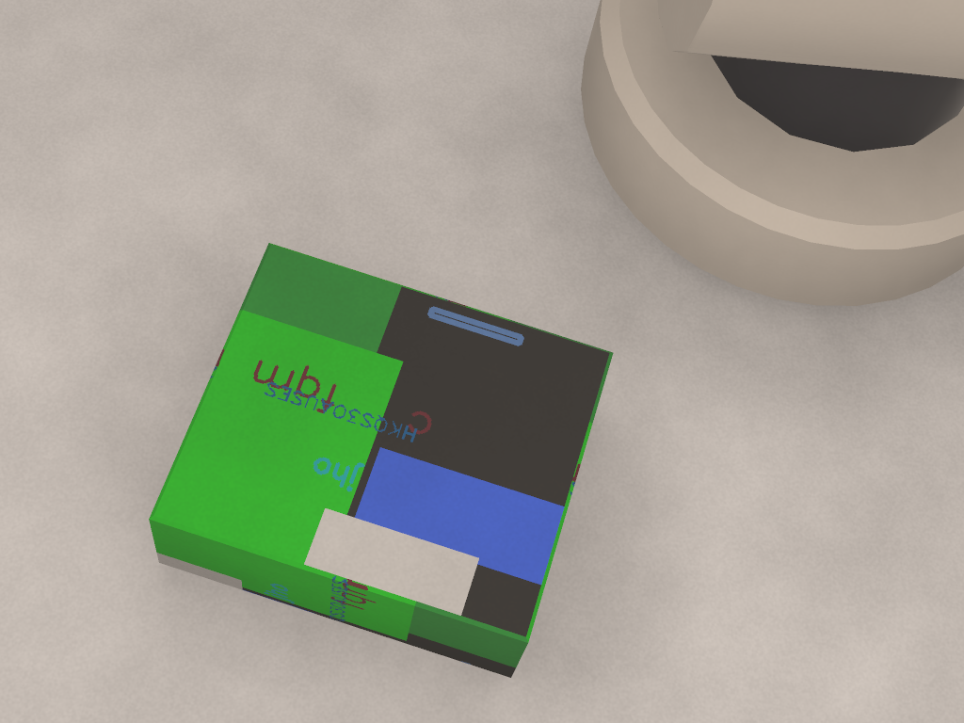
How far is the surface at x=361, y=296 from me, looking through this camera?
33.1 cm
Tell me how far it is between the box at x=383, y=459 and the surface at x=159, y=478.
5.6 cm
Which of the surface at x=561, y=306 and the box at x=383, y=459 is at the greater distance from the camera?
The surface at x=561, y=306
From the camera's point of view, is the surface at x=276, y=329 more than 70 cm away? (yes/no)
No
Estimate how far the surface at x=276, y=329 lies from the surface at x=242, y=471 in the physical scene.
3.3 cm
